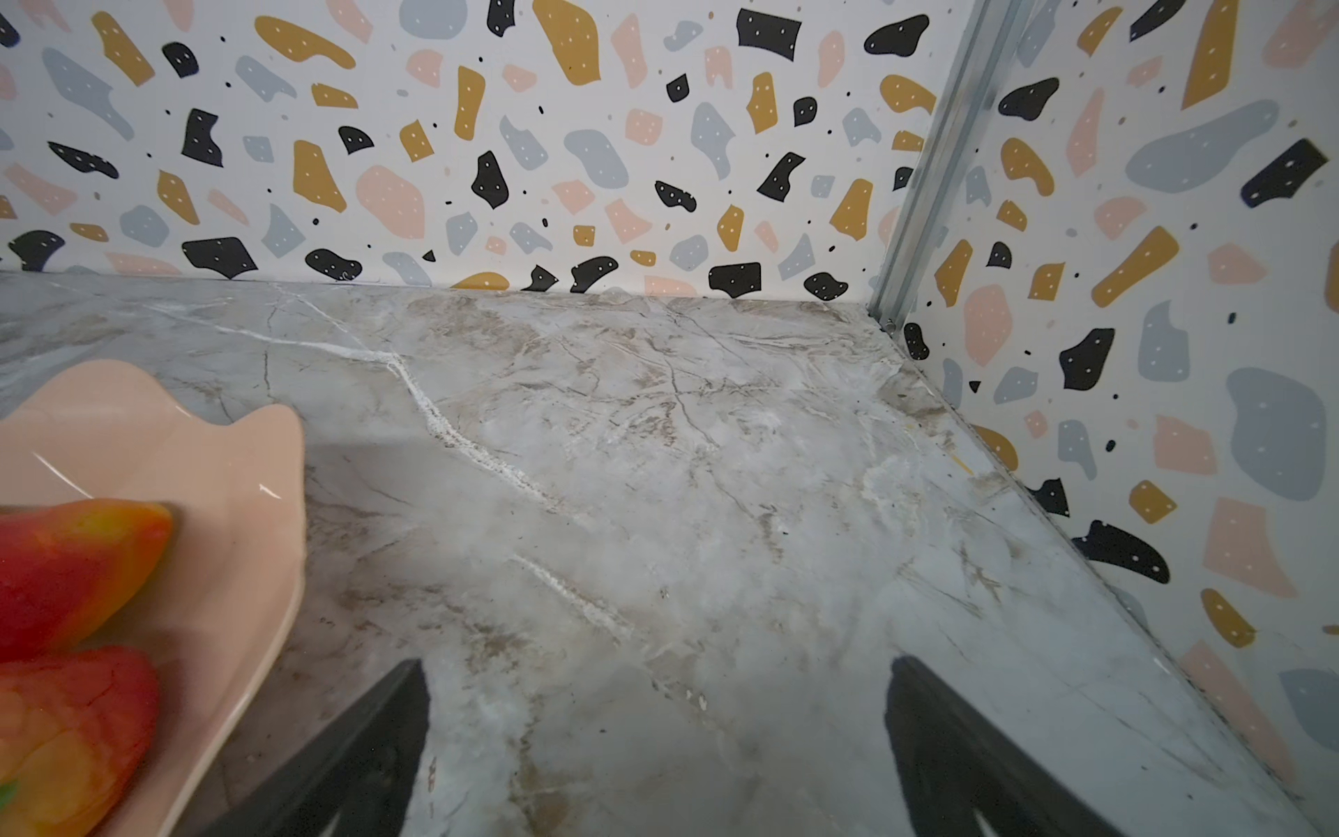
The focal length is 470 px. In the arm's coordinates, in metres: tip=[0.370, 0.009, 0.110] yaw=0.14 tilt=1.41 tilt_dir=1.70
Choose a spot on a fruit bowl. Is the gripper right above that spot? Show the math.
Fruit bowl: at (188, 629)
Going straight down, the gripper lands: below the picture
Gap right in the picture: about -0.171 m
Gap up in the picture: about 0.052 m
Picture right, in the arm's axes = (cos(yaw), sin(yaw)) = (cos(0.14), sin(0.14)) = (0.990, 0.140)
Picture up, in the arm's axes = (-sin(yaw), cos(yaw)) = (-0.140, 0.990)
Move = gap right * picture right + gap up * picture up = -0.171 * (0.990, 0.140) + 0.052 * (-0.140, 0.990) = (-0.177, 0.028) m
Target = tip + move = (0.370, 0.009) + (-0.177, 0.028) = (0.193, 0.037) m
Length of the move = sqrt((-0.177)^2 + 0.028^2) = 0.179 m
Lined up (within 0.02 m)? 0.179 >= 0.02, so no
